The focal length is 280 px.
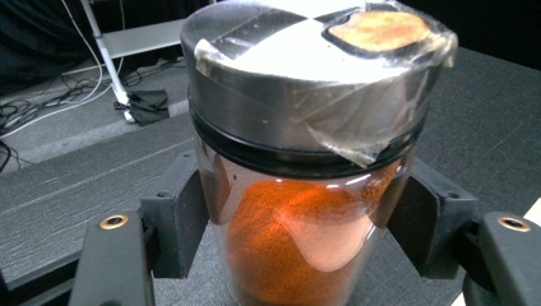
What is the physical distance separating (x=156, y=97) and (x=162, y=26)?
47.4cm

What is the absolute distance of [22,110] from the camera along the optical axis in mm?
1790

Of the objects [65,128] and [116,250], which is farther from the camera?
[65,128]

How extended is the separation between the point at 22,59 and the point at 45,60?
108 mm

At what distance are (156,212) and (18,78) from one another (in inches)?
91.12

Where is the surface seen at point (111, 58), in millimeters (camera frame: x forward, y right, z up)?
(1767, -1021, 613)

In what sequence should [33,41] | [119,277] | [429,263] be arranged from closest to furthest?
[119,277]
[429,263]
[33,41]

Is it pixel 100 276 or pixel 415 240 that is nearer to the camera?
pixel 100 276

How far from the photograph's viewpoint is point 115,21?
5.773 feet

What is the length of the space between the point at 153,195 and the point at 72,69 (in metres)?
2.357

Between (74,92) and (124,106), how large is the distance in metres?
0.471

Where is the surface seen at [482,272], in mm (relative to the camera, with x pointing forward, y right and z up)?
(65, 50, -28)

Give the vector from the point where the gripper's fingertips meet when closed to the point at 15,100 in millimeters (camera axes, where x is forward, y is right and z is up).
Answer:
(1712, -1700, 361)

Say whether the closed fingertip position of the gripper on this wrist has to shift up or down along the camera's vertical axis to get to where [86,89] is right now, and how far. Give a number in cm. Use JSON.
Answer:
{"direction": "up", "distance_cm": 46.3}

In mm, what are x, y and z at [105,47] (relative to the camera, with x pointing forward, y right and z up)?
(1686, -1015, 648)

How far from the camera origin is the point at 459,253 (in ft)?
0.239

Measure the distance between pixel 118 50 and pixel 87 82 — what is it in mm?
440

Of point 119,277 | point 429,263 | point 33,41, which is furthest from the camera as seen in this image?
point 33,41

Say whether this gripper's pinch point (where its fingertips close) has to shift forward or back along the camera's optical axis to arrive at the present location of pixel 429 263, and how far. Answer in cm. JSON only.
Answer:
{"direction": "back", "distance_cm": 3.7}

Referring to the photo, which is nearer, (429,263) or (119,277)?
(119,277)

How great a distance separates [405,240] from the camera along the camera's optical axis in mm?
86

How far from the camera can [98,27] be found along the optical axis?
5.623 feet

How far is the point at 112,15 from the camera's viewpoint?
1740mm

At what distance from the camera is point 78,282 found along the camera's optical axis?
0.051 m

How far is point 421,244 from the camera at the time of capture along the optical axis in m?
0.079

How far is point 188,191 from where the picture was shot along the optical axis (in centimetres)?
8.0

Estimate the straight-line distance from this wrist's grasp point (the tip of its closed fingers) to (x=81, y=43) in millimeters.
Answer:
2248
